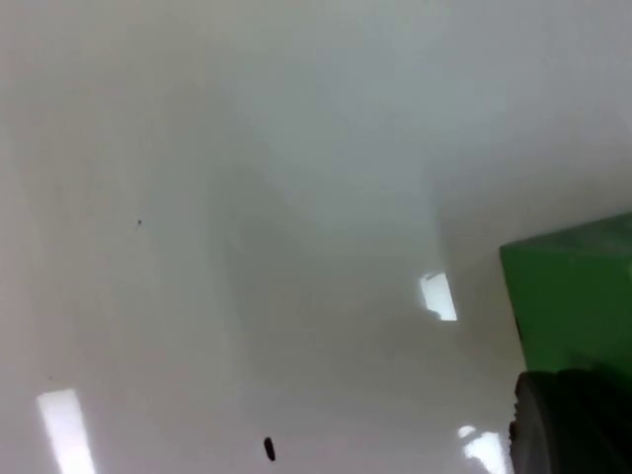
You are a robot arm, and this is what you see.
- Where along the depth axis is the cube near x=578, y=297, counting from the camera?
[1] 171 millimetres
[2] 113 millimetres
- [2]
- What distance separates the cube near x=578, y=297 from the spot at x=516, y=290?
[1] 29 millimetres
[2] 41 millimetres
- [1]
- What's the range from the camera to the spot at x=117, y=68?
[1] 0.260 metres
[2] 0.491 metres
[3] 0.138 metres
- [3]
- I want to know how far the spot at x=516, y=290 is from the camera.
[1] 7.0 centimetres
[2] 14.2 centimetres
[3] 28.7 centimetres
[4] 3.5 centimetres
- [2]
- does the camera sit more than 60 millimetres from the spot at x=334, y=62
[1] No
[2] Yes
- [2]
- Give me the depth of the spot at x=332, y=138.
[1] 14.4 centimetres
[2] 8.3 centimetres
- [1]
